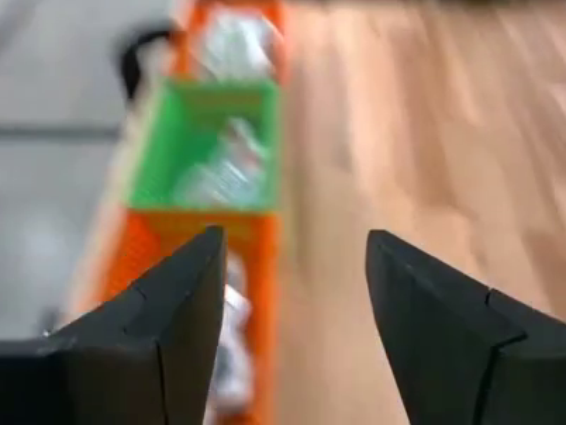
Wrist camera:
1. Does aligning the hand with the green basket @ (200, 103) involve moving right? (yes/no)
No
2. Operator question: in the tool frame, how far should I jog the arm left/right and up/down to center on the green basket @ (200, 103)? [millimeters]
left: 74 / down: 30
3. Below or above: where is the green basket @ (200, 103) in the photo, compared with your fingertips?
Above
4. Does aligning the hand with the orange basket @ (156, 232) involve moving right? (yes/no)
No
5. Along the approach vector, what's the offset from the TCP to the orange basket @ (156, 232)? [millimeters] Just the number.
220
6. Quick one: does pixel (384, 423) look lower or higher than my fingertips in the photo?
Lower
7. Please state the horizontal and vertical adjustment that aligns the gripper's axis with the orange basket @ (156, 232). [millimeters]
left: 94 / down: 107
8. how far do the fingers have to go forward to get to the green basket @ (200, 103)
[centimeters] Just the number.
34.6
